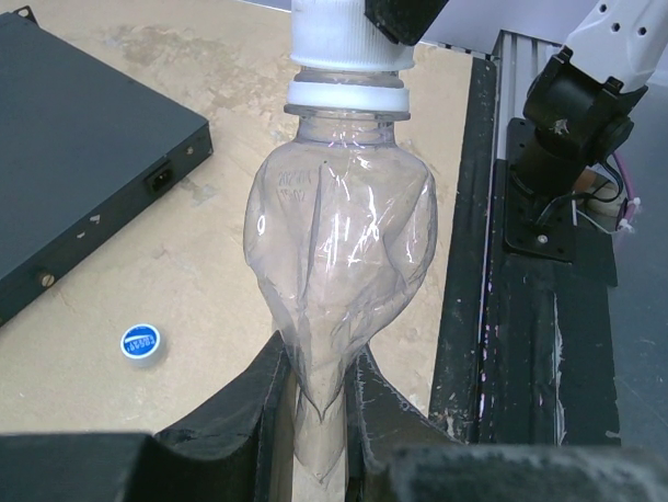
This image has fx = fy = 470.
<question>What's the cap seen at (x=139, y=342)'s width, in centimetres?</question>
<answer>My estimate is 3 cm.</answer>
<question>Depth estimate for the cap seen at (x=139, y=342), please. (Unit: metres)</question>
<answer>0.36 m, roughly.</answer>
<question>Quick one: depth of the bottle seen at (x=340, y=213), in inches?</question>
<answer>4 in, roughly.</answer>
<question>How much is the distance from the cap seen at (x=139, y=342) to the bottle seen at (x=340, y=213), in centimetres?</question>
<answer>roughly 30 cm</answer>
